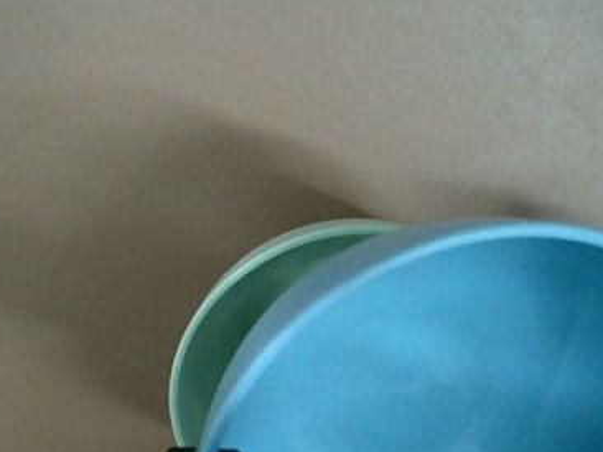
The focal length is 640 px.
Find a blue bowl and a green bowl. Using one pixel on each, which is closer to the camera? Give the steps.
Blue bowl: pixel (506, 401), depth ~ 18.8 cm
Green bowl: pixel (243, 294), depth ~ 22.0 cm
Depths: 18.8 < 22.0
Closer: blue bowl
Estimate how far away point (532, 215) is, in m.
0.267
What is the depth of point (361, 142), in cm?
25.3
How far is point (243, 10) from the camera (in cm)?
23.4
